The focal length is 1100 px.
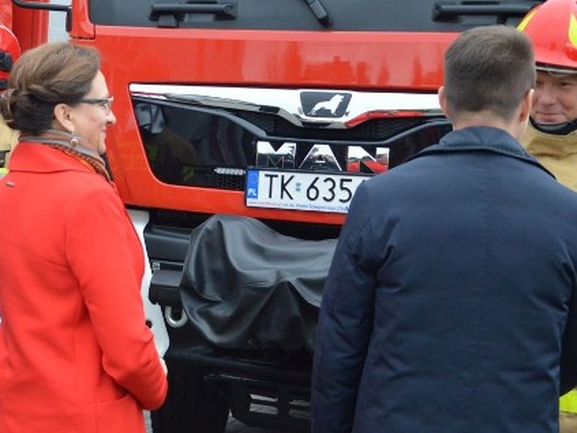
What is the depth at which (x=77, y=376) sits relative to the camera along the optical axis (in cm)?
241

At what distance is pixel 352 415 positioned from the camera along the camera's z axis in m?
2.32

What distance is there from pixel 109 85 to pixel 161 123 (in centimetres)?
24

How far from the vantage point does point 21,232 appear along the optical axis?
2.42 metres

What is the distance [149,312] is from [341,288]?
164 cm

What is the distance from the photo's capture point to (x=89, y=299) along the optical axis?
2.36 m

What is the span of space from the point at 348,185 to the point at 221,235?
47 centimetres

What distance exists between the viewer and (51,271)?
2.39 meters

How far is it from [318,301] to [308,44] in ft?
3.14

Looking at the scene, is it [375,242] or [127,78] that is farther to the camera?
[127,78]

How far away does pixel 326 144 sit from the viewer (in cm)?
374

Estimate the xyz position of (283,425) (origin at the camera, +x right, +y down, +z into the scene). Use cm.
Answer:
(-2, 74, 392)

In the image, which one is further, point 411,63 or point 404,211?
point 411,63

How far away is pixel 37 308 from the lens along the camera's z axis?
2421 millimetres

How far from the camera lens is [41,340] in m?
2.43

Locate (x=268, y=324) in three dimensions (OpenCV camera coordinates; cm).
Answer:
(-6, 33, 340)

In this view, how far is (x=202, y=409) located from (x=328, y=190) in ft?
6.04

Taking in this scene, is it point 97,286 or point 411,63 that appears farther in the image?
point 411,63

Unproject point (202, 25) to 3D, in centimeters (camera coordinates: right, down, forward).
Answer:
(-31, -69, 392)

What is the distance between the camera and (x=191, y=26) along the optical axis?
3.93 m

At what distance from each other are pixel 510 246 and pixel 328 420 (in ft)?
1.77
